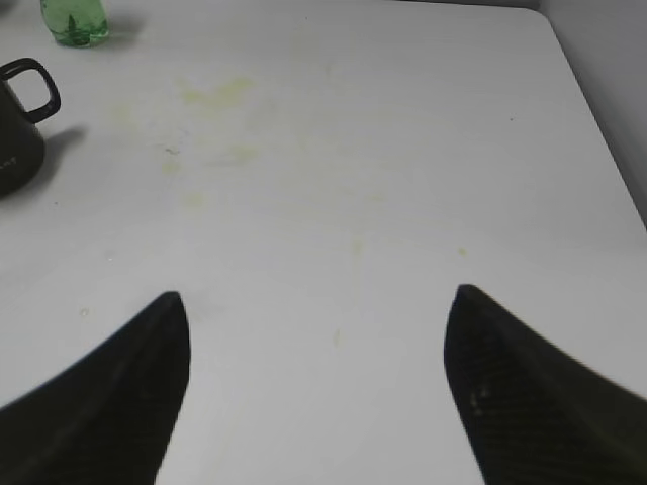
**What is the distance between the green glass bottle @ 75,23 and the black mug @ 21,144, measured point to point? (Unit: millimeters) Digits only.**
194

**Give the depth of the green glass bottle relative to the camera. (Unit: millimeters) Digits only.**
517

